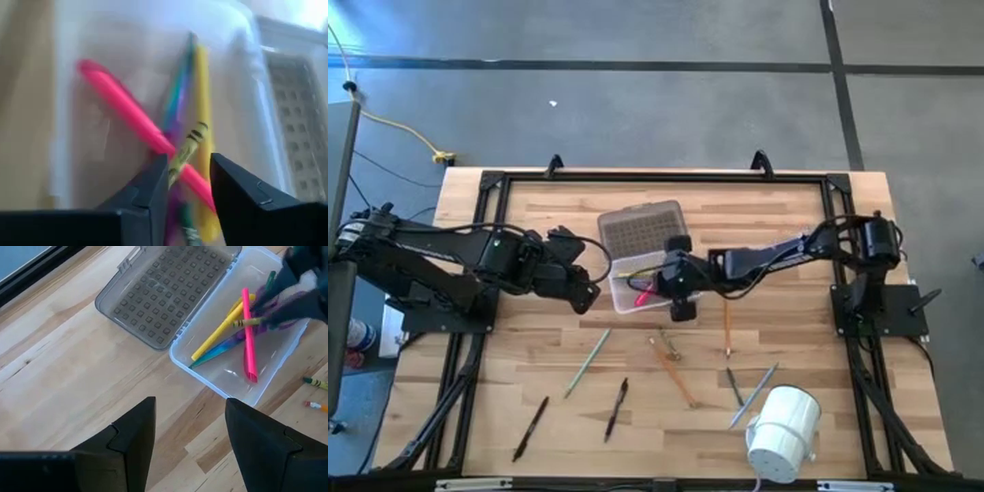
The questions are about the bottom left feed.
Query: Along the approach vector, what's the offset from the TCP to the pink pen near (249, 341)? Report lengths in millimetres. Number only.
Result: 213
Query: Along the approach vector, what's the offset from the TCP to the yellow stick near (217, 332)? Report lengths in millimetres. Number only.
Result: 221
Query: Could you work out how far sideways the hand must move to line up with the pink pen near (249, 341)? Report lengths in millimetres. Number only. Use signs: + is left.
Result: -95
Query: Right or left: which way to slide the gripper toward the yellow stick near (217, 332)?
Result: right
